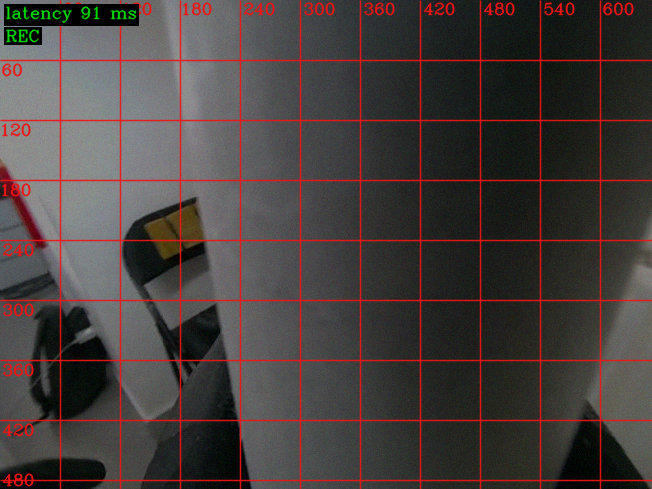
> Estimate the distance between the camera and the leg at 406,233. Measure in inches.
about 1.8 inches
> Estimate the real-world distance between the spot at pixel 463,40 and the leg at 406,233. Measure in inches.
about 0.8 inches
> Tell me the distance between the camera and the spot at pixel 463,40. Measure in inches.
about 1.5 inches
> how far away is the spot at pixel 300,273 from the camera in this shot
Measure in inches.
about 2.0 inches
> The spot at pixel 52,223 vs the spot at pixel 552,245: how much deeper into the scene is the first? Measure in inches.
about 36.4 inches
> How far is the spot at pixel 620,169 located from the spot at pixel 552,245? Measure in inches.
about 0.4 inches
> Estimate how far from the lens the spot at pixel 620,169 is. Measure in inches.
about 1.8 inches
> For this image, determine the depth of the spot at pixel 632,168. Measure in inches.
about 1.9 inches
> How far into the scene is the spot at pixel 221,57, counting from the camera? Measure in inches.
about 1.8 inches
